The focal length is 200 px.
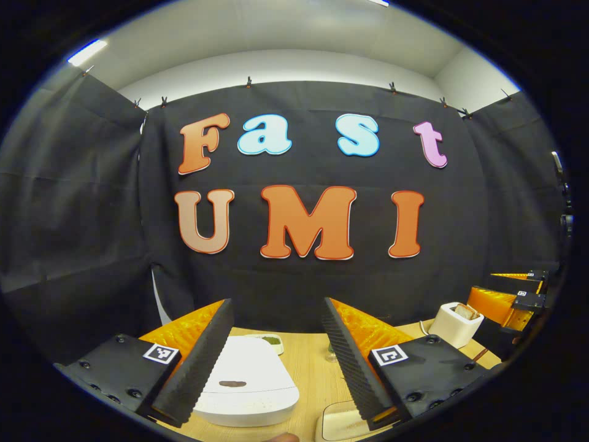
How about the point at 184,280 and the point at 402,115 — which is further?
the point at 184,280

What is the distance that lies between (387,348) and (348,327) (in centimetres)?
3.7

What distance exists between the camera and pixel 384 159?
71.0cm

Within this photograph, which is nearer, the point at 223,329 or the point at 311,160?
the point at 223,329

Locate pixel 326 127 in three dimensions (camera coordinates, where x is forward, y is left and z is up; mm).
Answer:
(732, -140, 441)

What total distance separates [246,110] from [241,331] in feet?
3.788

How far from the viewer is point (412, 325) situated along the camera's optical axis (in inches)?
25.52

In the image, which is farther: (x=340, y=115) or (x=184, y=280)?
(x=184, y=280)

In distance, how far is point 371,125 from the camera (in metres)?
0.713

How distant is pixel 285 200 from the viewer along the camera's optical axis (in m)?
0.734

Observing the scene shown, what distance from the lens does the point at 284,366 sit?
475mm

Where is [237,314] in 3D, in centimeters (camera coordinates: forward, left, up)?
(78.6, 25.7, -49.0)

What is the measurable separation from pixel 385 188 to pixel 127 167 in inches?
49.37

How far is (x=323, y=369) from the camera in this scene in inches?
17.62

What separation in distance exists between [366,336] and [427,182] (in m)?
0.834

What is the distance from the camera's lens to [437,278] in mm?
660

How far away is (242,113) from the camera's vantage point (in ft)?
2.565
